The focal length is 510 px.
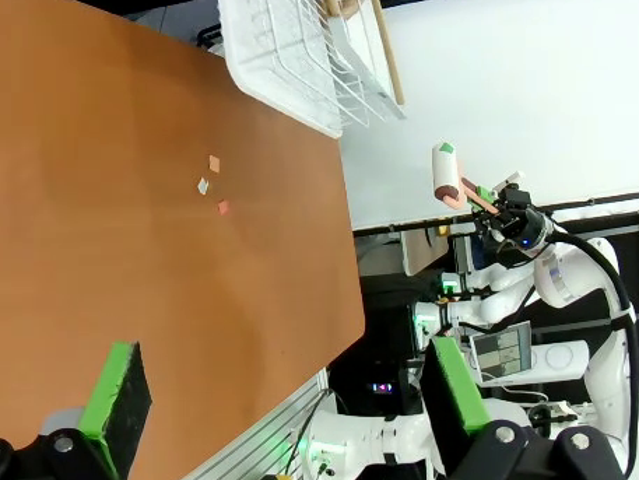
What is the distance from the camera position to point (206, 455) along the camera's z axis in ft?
2.032

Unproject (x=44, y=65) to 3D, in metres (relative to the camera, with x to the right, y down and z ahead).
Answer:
(-0.285, -0.180, 0.450)

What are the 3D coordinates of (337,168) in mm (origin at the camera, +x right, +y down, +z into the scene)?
(46, -176, 1248)

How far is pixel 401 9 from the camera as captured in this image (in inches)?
96.98

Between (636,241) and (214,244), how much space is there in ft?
10.901

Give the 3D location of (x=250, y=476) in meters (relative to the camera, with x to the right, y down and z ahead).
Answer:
(-0.118, 0.431, 0.849)

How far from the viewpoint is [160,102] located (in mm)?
628

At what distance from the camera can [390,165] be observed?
2.627 m

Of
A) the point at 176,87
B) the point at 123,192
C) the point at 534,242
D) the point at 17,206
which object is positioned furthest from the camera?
the point at 534,242

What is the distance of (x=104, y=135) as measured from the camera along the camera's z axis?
52.8 cm

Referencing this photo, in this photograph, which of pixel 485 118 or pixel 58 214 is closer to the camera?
pixel 58 214

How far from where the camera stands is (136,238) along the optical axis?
0.560 m

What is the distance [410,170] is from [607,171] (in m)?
1.064

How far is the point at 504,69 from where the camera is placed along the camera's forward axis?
237.7 centimetres

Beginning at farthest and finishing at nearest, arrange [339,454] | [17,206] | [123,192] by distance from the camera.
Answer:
[339,454]
[123,192]
[17,206]

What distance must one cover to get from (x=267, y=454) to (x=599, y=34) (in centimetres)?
248.0

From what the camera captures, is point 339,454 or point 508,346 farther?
point 508,346

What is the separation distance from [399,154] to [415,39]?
613 millimetres

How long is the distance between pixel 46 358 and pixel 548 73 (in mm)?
2559

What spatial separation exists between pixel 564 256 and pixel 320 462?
0.670 meters

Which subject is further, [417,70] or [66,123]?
[417,70]

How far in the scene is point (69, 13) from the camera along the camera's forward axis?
48.6cm

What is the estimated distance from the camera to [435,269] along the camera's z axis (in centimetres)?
282.7
